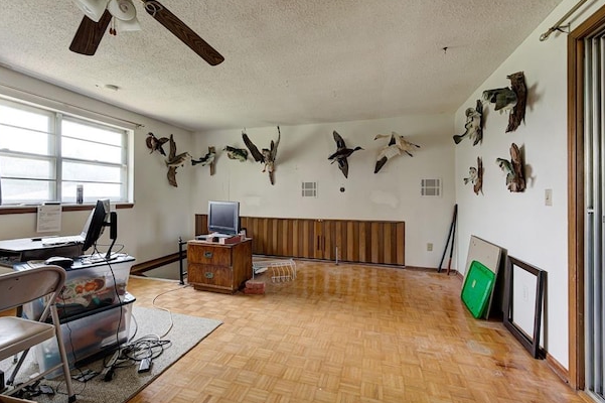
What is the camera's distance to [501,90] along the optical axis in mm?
2304

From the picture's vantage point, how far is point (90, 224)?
81.6 inches

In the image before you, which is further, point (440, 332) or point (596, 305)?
point (440, 332)

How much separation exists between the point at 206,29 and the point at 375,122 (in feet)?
10.7

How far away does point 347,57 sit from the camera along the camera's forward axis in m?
2.55

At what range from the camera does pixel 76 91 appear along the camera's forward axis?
340cm

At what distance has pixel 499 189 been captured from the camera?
2736 millimetres

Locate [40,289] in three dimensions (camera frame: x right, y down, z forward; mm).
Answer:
(-1386, 466, 1386)

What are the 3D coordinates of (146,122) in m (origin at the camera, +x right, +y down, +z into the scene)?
(-2.66, -1.35, 4.52)

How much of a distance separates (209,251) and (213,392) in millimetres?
1911

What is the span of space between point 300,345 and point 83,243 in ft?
6.43

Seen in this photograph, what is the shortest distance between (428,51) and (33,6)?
3.05 meters

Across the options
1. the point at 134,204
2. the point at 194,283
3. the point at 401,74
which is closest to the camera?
the point at 401,74

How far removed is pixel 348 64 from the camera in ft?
8.82

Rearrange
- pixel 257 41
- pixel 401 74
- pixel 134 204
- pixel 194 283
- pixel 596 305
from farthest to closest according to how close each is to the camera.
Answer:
pixel 134 204 → pixel 194 283 → pixel 401 74 → pixel 257 41 → pixel 596 305

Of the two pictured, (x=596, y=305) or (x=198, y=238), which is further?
(x=198, y=238)

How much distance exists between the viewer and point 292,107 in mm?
4008

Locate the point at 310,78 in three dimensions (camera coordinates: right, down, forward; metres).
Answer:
(0.09, -1.37, 2.99)

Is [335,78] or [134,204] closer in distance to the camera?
[335,78]

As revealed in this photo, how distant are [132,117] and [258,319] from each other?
12.4 ft

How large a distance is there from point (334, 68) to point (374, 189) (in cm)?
242

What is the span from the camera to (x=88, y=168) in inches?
149

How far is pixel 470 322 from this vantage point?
101 inches
